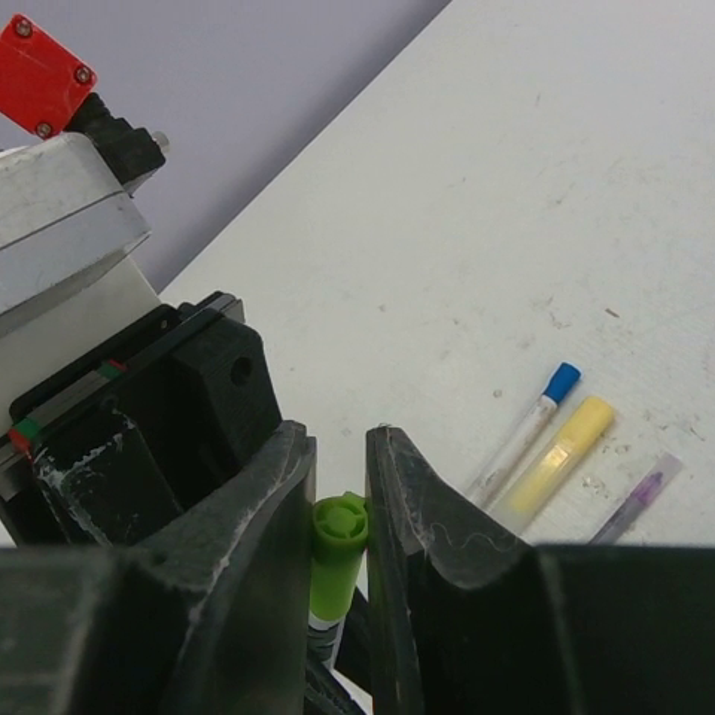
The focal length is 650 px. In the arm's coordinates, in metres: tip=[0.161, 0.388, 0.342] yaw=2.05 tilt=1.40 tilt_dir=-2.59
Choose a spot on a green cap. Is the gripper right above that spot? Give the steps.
Green cap: at (341, 529)
Where the gripper would land: (528, 620)
Offset right in the picture ~ 0.006 m (measured parallel to the ground, though from here the point appears left of the landing spot)
Offset up in the picture ~ -0.025 m (measured parallel to the ground, though from here the point appears above the landing spot)
Picture right, in the arm's axes = (cos(yaw), sin(yaw)) = (cos(2.05), sin(2.05)) = (-0.461, 0.887)
Picture up, in the arm's axes = (-sin(yaw), cos(yaw)) = (-0.887, -0.461)
Move = offset right * picture right + offset up * picture up = 0.006 * (-0.461, 0.887) + (-0.025) * (-0.887, -0.461) = (0.019, 0.017) m
New position = tip + move = (0.161, 0.388) + (0.019, 0.017) = (0.180, 0.405) m
Distance to move = sqrt(0.019**2 + 0.017**2) = 0.025 m
Lined up (within 0.02 m)? 0.025 >= 0.02, so no
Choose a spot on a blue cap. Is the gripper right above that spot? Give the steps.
Blue cap: at (565, 376)
Where the gripper would land: (528, 620)
Offset right in the picture ~ 0.050 m
Offset up in the picture ~ 0.168 m
Picture right, in the arm's axes = (cos(yaw), sin(yaw)) = (cos(2.05), sin(2.05)) = (-0.461, 0.887)
Picture up, in the arm's axes = (-sin(yaw), cos(yaw)) = (-0.887, -0.461)
Move = offset right * picture right + offset up * picture up = 0.050 * (-0.461, 0.887) + 0.168 * (-0.887, -0.461) = (-0.172, -0.033) m
New position = tip + move = (0.161, 0.388) + (-0.172, -0.033) = (-0.011, 0.355) m
Distance to move = sqrt((-0.172)**2 + (-0.033)**2) = 0.175 m
Lined up (within 0.02 m)? 0.175 >= 0.02, so no
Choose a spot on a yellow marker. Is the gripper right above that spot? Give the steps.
Yellow marker: at (544, 477)
Where the gripper would land: (528, 620)
Offset right in the picture ~ 0.025 m
Offset up in the picture ~ 0.093 m
Picture right, in the arm's axes = (cos(yaw), sin(yaw)) = (cos(2.05), sin(2.05)) = (-0.461, 0.887)
Picture up, in the arm's axes = (-sin(yaw), cos(yaw)) = (-0.887, -0.461)
Move = offset right * picture right + offset up * picture up = 0.025 * (-0.461, 0.887) + 0.093 * (-0.887, -0.461) = (-0.094, -0.021) m
New position = tip + move = (0.161, 0.388) + (-0.094, -0.021) = (0.067, 0.367) m
Distance to move = sqrt((-0.094)**2 + (-0.021)**2) = 0.096 m
Lined up (within 0.02 m)? 0.096 >= 0.02, so no
